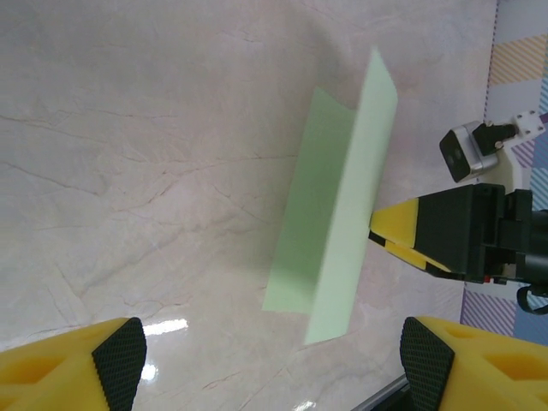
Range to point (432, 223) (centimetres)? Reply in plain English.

In this image, the depth of point (432, 223) is roughly 22.6 centimeters.

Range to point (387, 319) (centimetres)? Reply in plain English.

In this image, the depth of point (387, 319) is roughly 42.3 centimeters.

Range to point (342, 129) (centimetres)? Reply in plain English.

In this image, the depth of point (342, 129) is roughly 31.6 centimeters.

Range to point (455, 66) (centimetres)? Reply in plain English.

In this image, the depth of point (455, 66) is roughly 51.5 centimeters.

